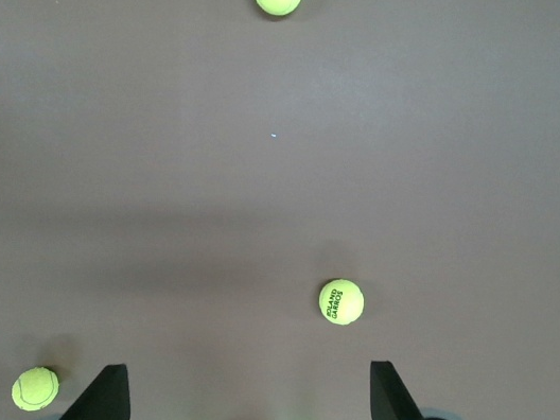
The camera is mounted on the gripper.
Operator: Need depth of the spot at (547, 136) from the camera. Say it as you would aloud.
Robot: Twenty-five inches.
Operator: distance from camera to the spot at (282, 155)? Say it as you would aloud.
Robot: Twenty-five inches.
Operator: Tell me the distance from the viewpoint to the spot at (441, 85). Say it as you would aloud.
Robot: Twenty-four inches.
